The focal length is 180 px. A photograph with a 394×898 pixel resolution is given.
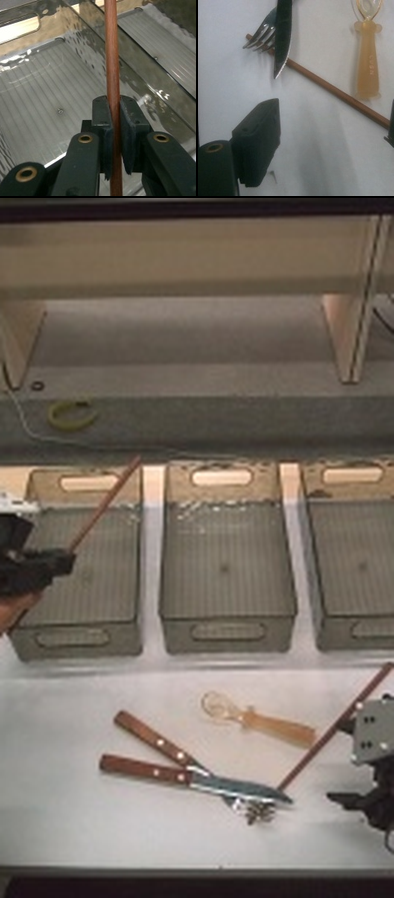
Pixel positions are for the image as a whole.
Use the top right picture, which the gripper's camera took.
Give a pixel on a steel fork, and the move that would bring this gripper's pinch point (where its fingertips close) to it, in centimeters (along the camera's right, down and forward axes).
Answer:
(262, 34), offset (-5.3, -6.3, 5.1)

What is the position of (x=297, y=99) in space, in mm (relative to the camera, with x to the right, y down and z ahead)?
(2, 1, 147)

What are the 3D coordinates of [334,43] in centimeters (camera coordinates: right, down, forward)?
(3.7, -5.2, 16.6)

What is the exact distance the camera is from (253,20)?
0.167m

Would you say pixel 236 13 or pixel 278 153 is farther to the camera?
pixel 236 13

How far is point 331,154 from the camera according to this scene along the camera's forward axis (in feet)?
0.443

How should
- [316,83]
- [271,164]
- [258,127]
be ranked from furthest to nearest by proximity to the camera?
[316,83] → [271,164] → [258,127]

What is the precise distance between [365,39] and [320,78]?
0.056 m

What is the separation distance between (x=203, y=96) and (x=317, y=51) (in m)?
0.100

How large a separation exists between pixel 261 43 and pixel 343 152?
0.376 ft

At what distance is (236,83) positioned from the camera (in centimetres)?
14.8

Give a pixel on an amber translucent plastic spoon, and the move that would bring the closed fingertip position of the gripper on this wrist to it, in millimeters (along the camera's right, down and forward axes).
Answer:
(369, 61), offset (39, -38, 35)

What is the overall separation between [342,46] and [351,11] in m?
0.046

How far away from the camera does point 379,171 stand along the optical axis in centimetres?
13.2

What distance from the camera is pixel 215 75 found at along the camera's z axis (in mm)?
149

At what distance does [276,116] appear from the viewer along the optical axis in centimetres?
9.1

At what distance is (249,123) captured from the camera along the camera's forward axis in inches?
3.00

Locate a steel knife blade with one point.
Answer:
[282, 37]

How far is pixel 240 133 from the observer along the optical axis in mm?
70

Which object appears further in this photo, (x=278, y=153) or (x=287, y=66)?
(x=287, y=66)
